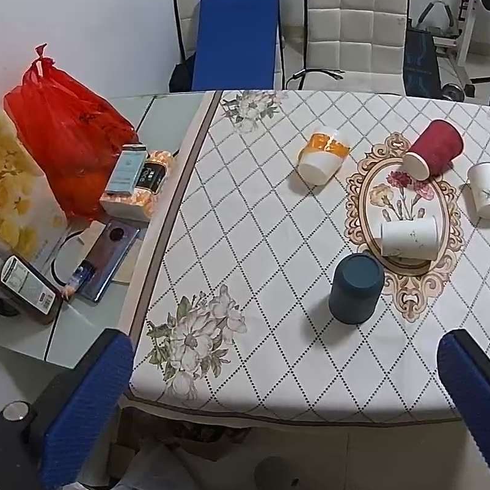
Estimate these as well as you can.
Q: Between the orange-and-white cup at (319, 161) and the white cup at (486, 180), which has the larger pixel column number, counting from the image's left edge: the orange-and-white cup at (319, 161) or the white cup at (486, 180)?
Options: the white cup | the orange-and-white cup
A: the white cup
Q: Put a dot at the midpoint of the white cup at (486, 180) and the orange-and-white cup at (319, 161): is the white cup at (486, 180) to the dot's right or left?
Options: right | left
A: right
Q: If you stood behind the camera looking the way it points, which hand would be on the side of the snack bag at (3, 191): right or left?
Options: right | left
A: left
